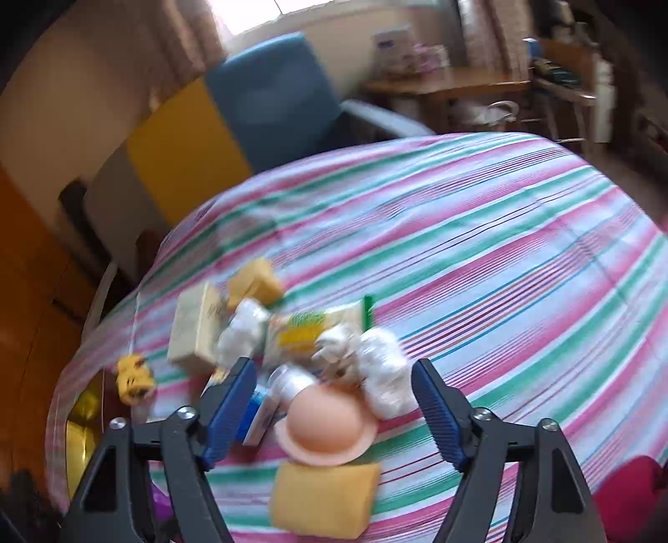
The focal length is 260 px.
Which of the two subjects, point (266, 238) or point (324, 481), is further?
point (266, 238)

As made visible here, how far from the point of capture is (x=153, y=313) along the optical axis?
1.267 ft

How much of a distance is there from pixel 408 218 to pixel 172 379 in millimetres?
375

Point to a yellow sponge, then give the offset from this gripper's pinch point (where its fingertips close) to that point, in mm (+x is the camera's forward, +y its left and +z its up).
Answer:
(324,499), offset (0, 7, -100)

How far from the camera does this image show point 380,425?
181 millimetres

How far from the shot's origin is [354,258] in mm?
292

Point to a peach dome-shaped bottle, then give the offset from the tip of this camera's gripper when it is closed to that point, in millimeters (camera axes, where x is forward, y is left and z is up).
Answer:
[328,426], offset (32, 4, -57)

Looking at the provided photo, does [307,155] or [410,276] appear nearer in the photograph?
[410,276]

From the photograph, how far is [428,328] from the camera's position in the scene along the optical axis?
8.46 inches

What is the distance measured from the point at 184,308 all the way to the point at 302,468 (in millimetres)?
225

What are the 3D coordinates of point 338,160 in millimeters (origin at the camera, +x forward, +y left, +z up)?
(393, -10, 222)

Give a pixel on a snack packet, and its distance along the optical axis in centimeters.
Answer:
(309, 330), 22.8 centimeters

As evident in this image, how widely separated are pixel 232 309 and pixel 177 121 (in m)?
0.820

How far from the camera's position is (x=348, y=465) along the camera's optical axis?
168 millimetres

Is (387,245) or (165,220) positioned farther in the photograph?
(165,220)

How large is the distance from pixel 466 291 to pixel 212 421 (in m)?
0.228

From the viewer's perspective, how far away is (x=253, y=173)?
0.795 metres

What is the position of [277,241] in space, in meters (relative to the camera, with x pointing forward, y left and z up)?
(0.357, 0.079, 0.073)

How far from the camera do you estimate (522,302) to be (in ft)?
0.623

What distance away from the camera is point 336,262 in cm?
29.8
